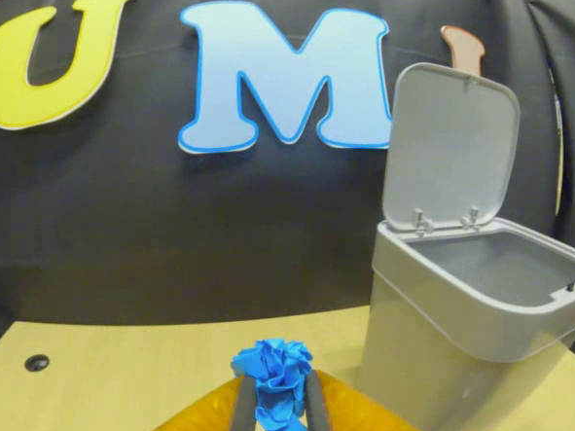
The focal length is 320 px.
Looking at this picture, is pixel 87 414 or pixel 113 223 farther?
pixel 113 223

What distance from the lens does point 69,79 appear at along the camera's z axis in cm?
37.9

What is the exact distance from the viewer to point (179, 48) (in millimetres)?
435

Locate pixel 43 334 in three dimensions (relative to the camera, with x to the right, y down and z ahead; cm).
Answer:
(-51.5, 27.4, 46.0)

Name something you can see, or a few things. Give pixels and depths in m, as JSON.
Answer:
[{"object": "blue crumpled paper", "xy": [273, 382], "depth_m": 0.121}, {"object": "grey desktop bin", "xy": [465, 339], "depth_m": 0.176}]

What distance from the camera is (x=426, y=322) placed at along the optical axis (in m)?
0.23

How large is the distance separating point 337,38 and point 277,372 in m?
0.58

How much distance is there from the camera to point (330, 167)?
53.4 cm

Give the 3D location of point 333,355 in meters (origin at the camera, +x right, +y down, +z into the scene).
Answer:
(0.084, 0.282, 0.500)

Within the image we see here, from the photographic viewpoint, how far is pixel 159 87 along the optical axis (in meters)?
0.44

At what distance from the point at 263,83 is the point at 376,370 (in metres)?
0.50

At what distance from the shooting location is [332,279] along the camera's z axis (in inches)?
23.27

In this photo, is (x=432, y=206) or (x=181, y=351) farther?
(x=181, y=351)

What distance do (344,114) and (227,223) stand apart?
0.968 feet

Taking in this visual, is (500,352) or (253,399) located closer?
(253,399)

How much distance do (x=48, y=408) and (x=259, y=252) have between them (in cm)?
49.3

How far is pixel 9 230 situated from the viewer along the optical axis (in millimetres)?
422

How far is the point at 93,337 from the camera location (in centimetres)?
49.0
